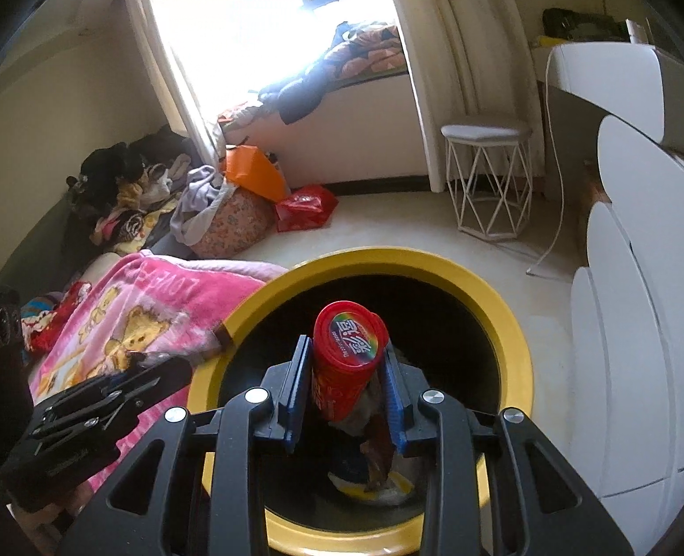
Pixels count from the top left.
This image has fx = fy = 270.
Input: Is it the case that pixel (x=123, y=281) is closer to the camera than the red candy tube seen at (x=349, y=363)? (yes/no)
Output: no
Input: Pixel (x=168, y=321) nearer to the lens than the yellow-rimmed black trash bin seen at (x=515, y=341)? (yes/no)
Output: no
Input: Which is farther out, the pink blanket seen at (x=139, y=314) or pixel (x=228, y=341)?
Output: the pink blanket seen at (x=139, y=314)
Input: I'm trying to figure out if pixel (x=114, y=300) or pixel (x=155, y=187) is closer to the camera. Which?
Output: pixel (x=114, y=300)
